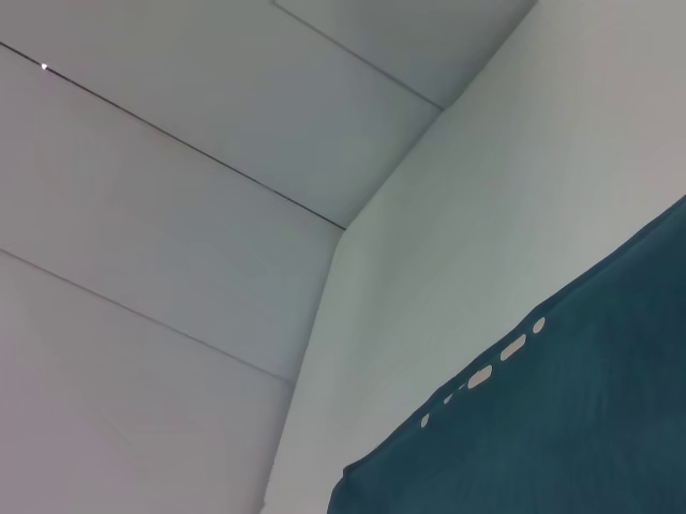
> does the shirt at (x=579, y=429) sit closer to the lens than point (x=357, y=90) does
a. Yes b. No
a. Yes
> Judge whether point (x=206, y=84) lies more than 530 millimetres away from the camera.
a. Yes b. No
a. Yes
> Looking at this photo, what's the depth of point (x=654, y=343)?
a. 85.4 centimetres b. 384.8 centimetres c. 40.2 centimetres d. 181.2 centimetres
c. 40.2 centimetres
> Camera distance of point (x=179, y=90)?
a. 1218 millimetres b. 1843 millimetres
a. 1218 millimetres
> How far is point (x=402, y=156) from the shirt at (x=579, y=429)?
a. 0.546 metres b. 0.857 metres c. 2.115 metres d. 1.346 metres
b. 0.857 metres
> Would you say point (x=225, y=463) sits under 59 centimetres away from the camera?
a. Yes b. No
b. No
